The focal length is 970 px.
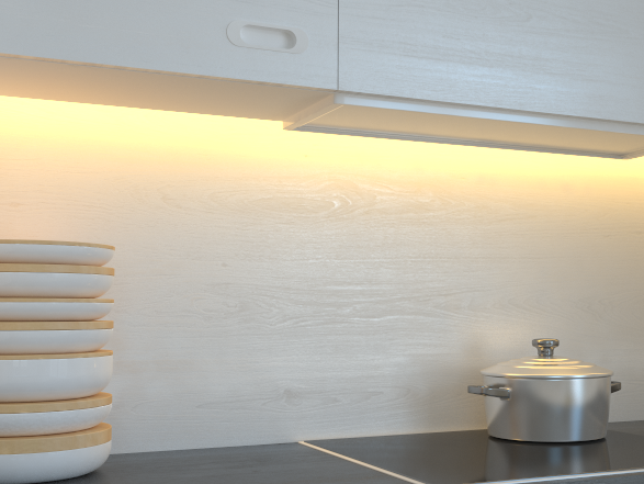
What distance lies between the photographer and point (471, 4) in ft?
5.37

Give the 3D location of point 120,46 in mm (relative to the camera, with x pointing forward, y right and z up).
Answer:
(1416, -285, 278)

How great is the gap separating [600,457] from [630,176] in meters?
0.84

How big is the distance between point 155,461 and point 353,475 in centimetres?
37

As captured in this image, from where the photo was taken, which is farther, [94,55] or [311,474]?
[311,474]

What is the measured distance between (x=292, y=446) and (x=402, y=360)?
0.98ft

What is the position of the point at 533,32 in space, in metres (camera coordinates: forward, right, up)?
(1.68, 0.37, 0.37)

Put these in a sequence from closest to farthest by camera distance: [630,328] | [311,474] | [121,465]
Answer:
[311,474], [121,465], [630,328]

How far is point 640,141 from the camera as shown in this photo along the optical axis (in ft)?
6.21

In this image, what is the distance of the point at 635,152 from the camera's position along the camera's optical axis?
202cm

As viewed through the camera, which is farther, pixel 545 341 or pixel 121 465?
pixel 545 341

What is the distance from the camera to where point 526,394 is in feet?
5.90

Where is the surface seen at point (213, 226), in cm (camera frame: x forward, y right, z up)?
(185, -20, 3)

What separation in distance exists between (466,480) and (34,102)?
985 mm

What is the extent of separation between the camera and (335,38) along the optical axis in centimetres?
154

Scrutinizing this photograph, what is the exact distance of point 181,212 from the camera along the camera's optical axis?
1.83 m

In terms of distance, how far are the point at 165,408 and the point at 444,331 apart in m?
0.59

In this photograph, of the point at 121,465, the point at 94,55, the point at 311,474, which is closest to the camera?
the point at 94,55

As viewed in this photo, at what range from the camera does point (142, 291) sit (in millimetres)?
1794

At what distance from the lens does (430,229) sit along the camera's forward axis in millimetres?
2018

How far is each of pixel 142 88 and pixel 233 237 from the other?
1.33 feet

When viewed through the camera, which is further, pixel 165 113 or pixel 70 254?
pixel 165 113

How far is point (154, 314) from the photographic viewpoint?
5.91 ft
